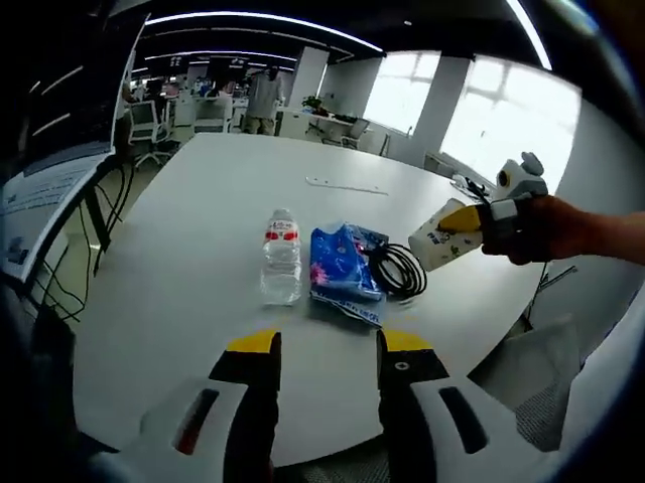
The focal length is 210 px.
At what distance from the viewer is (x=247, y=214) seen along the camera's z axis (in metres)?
0.39

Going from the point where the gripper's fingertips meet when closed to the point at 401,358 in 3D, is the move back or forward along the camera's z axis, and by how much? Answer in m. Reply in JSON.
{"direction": "back", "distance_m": 0.049}

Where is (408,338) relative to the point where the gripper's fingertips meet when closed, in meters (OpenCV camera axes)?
(0.042, -0.002, -0.034)

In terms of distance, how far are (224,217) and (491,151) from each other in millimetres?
2896

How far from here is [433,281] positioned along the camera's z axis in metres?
0.38

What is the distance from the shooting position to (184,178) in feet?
1.46

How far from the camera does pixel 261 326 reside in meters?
0.23

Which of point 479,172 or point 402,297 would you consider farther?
point 479,172

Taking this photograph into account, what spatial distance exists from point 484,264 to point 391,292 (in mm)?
424

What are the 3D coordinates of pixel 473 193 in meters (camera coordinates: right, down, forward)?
(1.220, -0.388, 1.469)

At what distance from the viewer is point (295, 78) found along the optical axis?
4.46 meters

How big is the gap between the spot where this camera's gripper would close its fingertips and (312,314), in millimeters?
147

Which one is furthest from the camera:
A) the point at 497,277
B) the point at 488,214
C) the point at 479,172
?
the point at 479,172

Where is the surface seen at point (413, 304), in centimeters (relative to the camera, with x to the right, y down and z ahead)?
(14.0, 10.8, 32.1)

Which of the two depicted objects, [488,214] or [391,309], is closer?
[488,214]

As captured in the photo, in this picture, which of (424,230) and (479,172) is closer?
(424,230)

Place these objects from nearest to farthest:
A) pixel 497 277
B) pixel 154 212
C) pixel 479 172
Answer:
pixel 154 212, pixel 497 277, pixel 479 172

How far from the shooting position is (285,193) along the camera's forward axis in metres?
0.51

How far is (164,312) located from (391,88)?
4772 millimetres

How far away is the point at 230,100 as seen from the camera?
1.94 m

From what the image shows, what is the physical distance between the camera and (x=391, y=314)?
0.29 m

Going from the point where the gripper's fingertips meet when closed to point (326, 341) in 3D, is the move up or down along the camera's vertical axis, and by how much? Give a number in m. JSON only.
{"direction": "down", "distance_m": 0.073}

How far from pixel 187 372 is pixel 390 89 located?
15.844 ft

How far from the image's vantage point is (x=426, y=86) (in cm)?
266.1

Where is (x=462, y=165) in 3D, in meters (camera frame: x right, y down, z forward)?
(1.770, -0.985, 2.301)

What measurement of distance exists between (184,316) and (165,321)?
28 millimetres

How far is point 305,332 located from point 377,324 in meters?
0.09
